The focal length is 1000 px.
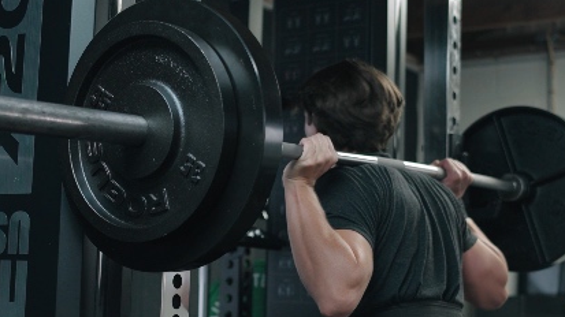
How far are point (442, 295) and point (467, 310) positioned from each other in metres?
2.89

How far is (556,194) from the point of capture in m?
2.69

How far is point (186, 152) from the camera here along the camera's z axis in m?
1.32

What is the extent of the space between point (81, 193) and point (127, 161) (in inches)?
4.3

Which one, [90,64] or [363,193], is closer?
[90,64]

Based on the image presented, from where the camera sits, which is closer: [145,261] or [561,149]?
[145,261]

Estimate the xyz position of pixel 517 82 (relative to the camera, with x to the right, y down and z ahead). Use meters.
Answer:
(1.32, -0.43, 5.71)

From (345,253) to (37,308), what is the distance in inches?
21.1

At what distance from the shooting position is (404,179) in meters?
1.97

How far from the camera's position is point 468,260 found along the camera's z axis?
2.23 meters

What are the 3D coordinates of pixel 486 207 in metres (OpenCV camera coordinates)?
(0.55, 0.13, 2.75)

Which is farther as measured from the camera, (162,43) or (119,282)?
(119,282)

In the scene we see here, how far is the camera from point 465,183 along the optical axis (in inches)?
98.0

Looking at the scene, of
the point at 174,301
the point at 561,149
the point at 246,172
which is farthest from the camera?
the point at 561,149

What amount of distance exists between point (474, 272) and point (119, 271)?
92cm

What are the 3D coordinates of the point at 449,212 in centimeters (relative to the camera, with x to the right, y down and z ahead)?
(34, 11, 204)

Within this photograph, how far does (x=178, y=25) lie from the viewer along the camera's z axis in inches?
51.9

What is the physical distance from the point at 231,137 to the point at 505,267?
119cm

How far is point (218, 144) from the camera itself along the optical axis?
1.28 meters

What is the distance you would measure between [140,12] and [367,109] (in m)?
0.77

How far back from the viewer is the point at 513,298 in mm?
5072

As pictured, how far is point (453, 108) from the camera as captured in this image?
2.79 metres

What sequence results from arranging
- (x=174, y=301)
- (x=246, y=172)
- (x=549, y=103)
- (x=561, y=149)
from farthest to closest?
(x=549, y=103) → (x=561, y=149) → (x=174, y=301) → (x=246, y=172)
